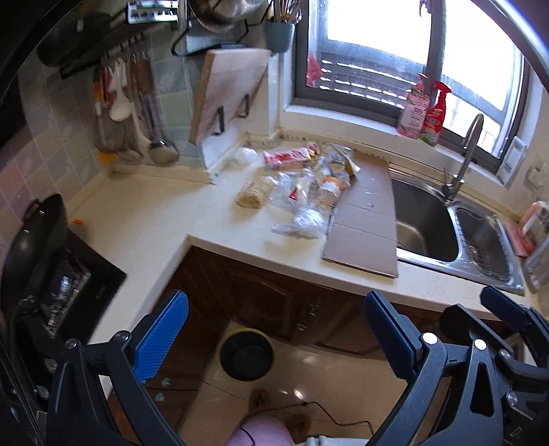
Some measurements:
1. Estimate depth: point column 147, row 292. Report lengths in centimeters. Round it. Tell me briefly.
The range from the camera to point column 147, row 292 is 36 centimeters.
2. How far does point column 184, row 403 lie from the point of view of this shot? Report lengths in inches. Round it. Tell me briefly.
Point column 184, row 403 lies at roughly 24 inches from the camera.
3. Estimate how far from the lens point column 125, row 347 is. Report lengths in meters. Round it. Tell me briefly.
From the lens, point column 125, row 347 is about 0.06 meters away.
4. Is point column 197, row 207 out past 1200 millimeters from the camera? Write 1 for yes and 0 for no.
0
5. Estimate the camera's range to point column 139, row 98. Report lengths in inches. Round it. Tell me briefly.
The camera sees point column 139, row 98 at a depth of 15 inches.
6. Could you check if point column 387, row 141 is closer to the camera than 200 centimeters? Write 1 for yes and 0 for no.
1
